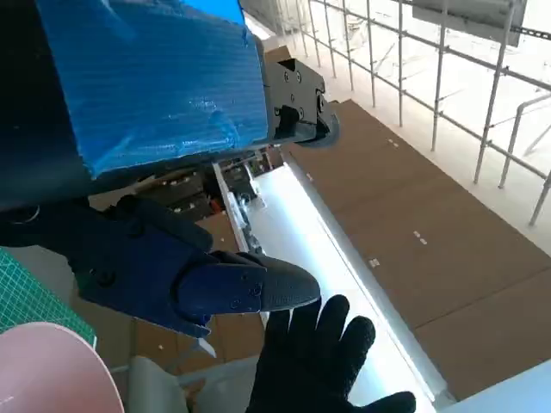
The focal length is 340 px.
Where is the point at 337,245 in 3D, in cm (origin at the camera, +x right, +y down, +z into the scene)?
(45.4, 26.8, 245.4)

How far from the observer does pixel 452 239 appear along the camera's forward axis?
211.6 centimetres

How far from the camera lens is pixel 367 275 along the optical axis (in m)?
2.162

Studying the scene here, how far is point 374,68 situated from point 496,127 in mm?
1654

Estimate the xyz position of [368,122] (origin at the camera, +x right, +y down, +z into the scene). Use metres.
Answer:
(0.915, -0.836, 3.269)

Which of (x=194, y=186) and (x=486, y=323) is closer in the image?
(x=486, y=323)

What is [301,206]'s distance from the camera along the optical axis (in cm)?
320.5

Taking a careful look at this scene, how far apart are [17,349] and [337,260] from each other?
2.522m

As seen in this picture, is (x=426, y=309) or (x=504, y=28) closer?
(x=426, y=309)

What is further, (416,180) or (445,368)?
(416,180)

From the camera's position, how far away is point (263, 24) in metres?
5.259

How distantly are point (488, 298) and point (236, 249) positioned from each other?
1.594 meters

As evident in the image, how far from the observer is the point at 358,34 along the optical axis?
13.561ft

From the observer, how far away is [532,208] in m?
2.519

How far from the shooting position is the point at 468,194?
233.7 centimetres

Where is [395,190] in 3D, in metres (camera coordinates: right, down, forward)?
(0.915, -0.137, 2.547)

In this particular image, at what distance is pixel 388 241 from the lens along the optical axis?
7.352ft

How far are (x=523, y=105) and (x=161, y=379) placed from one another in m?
2.845

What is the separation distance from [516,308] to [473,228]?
0.567 m

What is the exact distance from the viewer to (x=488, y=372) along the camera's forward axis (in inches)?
61.55

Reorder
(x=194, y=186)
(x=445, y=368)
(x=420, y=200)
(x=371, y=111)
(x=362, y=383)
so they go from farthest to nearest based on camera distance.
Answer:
(x=371, y=111) → (x=194, y=186) → (x=420, y=200) → (x=362, y=383) → (x=445, y=368)

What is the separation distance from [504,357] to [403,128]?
254.8cm

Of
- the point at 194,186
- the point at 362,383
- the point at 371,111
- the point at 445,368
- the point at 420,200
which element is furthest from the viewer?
the point at 371,111
